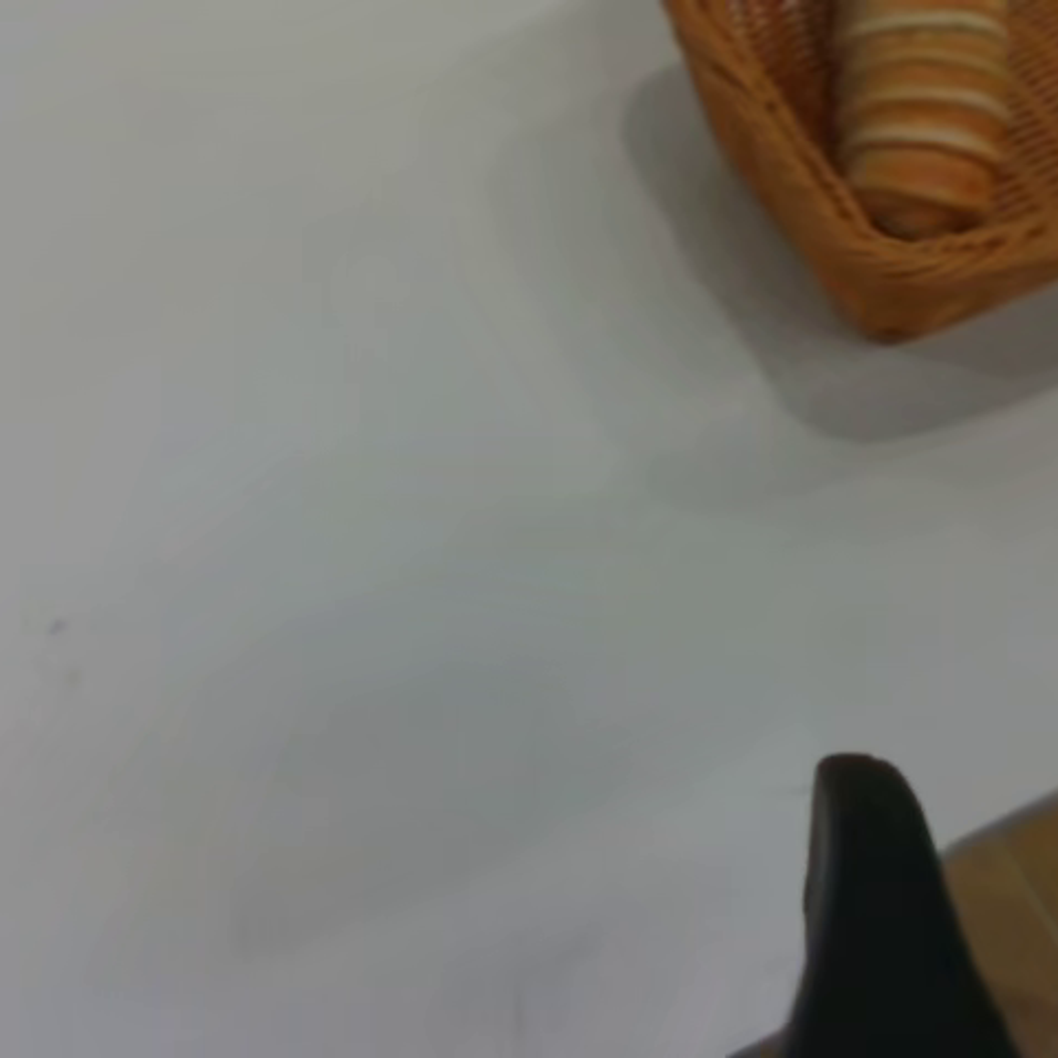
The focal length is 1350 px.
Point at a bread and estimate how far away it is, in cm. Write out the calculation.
Location: (915, 113)
Endpoints: (836, 117), (1010, 117)
Size in the image = 1010 - 836 = 174 px
Real size ≈ 6.3 cm
Depth = focal length * real size / size in the image = 1350 * 6.3 / 174 = 48.9 cm
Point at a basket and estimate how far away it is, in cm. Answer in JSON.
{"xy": [1026, 232], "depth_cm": 41.6}
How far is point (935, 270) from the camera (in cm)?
40.9
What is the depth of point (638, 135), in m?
0.57
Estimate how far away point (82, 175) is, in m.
0.57
